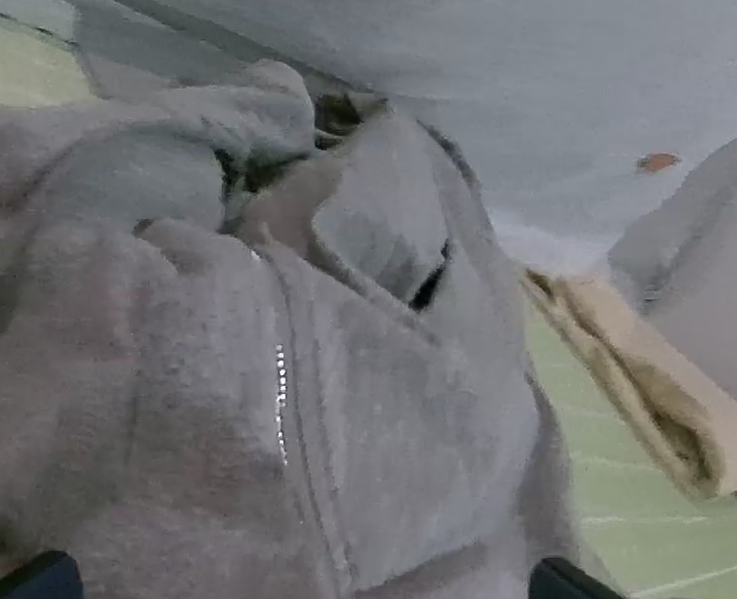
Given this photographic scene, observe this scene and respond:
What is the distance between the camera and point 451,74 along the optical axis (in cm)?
54.0

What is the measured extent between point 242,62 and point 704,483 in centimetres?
44.7

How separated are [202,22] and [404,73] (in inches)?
6.20

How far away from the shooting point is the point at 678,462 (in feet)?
1.654

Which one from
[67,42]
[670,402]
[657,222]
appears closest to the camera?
[67,42]

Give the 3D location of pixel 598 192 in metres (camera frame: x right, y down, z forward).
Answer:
(0.233, -0.111, 0.709)

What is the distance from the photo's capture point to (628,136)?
2.186ft

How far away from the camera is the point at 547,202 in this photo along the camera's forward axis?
2.254ft

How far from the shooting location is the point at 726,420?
0.538 meters

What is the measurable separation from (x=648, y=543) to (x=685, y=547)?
0.059 metres

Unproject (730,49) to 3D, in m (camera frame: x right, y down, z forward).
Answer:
(0.359, -0.255, 0.630)

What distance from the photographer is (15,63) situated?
0.330 metres

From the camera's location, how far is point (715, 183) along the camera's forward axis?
0.739 metres

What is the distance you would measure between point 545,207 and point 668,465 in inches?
11.26

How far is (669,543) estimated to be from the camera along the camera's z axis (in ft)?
1.264

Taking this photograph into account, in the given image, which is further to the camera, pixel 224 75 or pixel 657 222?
pixel 657 222

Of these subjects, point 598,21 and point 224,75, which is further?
point 598,21

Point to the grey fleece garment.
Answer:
(198, 392)
